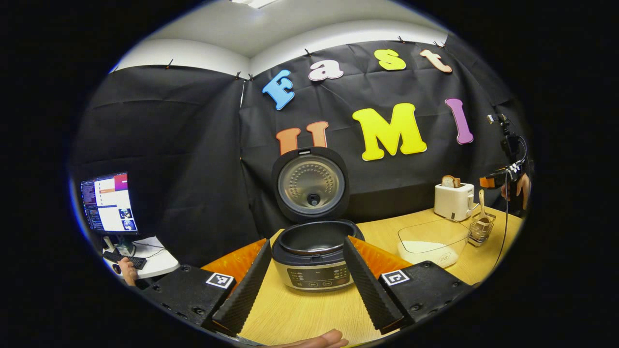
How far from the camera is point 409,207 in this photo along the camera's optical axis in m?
0.652

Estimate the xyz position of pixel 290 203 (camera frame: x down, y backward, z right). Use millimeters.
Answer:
(99, -465, -56)

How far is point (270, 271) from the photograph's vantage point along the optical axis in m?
0.392

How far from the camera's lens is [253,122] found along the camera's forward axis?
915 mm

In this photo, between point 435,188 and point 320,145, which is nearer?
point 435,188

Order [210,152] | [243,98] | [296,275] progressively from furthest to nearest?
[243,98] → [210,152] → [296,275]

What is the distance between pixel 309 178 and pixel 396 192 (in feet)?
1.564

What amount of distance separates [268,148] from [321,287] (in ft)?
2.726

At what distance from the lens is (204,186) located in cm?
70.9

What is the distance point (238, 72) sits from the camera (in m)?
0.907

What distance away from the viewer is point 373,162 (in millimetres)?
685

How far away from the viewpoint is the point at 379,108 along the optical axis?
0.643 metres

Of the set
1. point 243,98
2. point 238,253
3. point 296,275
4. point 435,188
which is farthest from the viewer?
point 243,98

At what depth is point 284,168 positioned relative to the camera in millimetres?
429

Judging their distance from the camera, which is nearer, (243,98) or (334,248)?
(334,248)

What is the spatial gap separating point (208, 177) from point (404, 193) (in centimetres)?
104.3

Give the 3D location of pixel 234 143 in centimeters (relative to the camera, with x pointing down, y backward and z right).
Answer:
(-23.5, -88.8, -48.3)

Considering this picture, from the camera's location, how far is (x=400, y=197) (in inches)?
25.75

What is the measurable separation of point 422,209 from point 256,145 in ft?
3.447

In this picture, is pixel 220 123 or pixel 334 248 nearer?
pixel 334 248

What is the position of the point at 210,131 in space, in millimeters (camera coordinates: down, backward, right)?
(-305, -757, -602)

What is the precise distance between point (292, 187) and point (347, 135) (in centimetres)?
45.7

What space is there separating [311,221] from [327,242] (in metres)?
0.090
